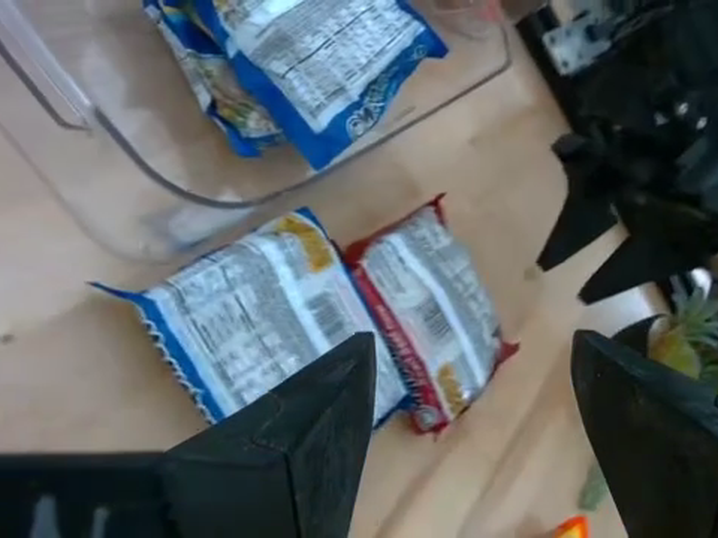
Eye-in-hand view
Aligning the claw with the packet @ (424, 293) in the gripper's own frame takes 0.015 m to the left and 0.057 m down.
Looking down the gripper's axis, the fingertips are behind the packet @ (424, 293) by 0.177 m.
